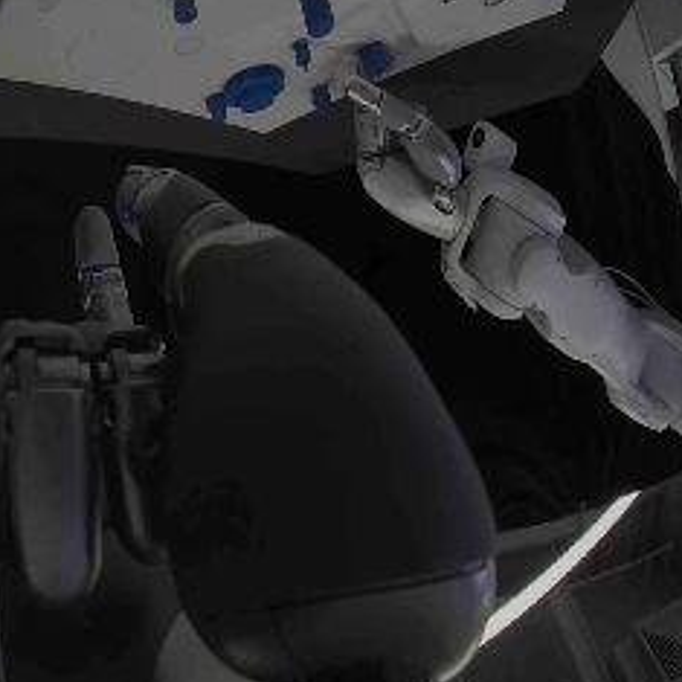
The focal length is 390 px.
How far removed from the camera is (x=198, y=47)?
0.252 metres

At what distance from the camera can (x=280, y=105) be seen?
42.8cm

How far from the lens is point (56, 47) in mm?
175

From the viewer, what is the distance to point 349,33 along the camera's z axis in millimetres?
302

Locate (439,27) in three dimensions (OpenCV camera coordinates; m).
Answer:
(0.111, -0.227, 0.331)

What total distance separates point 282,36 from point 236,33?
0.153ft

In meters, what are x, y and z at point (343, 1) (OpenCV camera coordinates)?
(0.017, -0.200, 0.256)

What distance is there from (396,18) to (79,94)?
28.0cm

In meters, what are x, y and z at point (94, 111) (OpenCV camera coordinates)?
(-0.217, -0.172, 0.280)

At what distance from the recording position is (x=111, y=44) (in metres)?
0.203

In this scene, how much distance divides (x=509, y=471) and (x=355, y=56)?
4.384ft

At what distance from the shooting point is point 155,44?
226 mm

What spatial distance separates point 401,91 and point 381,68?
0.163 meters

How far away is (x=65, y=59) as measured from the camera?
191 mm

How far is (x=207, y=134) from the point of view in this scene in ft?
1.458

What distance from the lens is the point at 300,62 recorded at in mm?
305
